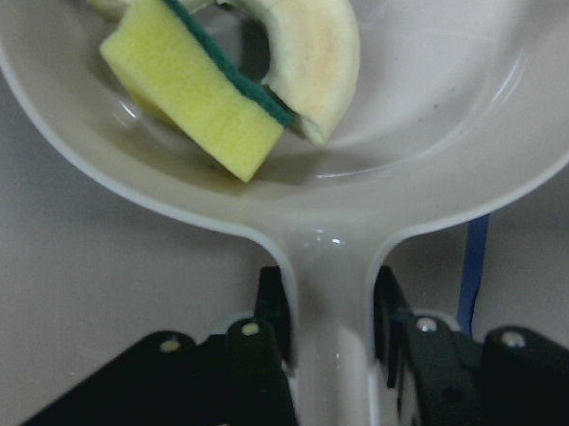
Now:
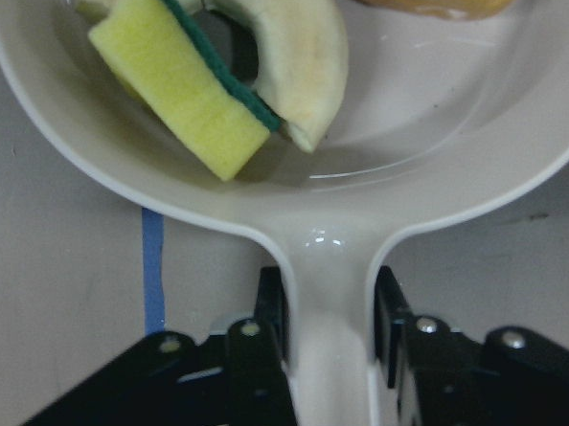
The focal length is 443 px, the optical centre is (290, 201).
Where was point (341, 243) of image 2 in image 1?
moved
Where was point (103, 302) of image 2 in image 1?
hidden
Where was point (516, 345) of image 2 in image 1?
on the gripper
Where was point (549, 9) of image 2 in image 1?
out of view
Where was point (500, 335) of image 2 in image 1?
on the gripper
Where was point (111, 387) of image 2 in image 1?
on the gripper
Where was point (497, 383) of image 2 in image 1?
on the gripper
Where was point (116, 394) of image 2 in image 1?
on the gripper
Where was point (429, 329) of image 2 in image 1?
on the gripper
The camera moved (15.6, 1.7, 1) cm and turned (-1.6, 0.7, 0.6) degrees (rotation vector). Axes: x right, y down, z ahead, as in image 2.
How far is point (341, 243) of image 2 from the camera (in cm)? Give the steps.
Same point in image 1: it moved, so can't triangulate
Estimated depth ≈ 14.5 cm
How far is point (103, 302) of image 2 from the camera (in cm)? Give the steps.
Same point in image 1: hidden, so can't triangulate
Estimated depth ≈ 20.8 cm
